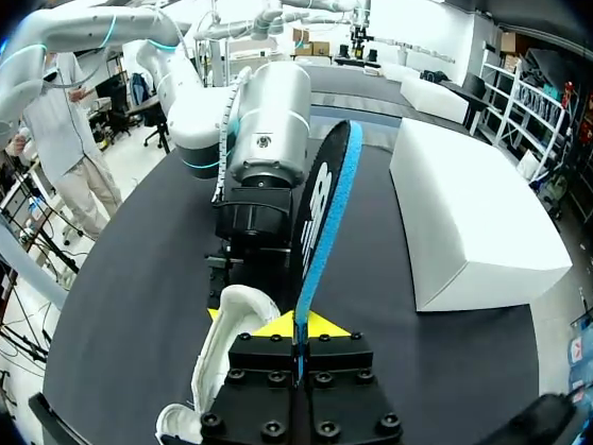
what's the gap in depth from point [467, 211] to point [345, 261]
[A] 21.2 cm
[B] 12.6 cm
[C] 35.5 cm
B

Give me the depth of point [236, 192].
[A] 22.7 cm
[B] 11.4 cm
A

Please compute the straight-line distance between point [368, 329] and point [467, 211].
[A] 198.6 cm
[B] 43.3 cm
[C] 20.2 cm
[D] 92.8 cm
C

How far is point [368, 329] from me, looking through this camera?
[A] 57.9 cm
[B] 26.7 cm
B

